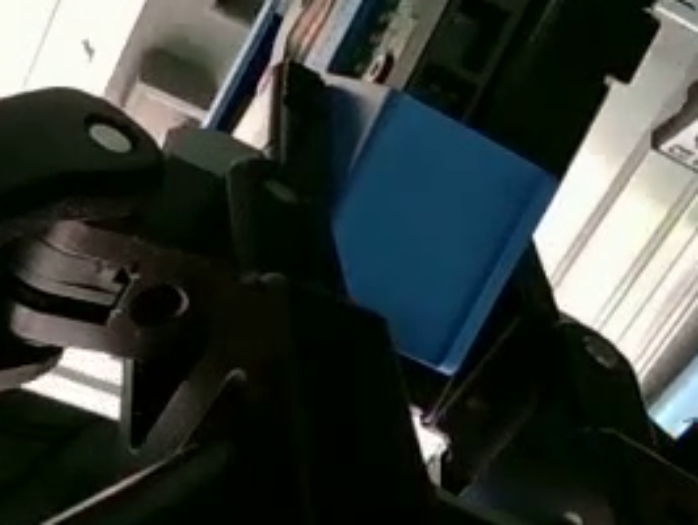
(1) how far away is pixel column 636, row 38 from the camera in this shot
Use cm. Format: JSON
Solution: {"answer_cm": 12.4}
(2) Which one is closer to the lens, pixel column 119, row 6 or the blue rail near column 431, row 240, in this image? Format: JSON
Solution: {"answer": "blue rail near column 431, row 240"}
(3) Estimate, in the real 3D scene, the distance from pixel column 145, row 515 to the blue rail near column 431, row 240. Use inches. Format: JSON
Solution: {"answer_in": 2.3}
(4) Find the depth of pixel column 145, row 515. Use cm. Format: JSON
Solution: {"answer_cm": 7.6}
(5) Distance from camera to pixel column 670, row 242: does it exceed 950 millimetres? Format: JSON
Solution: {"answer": false}
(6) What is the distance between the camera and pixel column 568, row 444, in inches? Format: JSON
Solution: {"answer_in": 4.3}
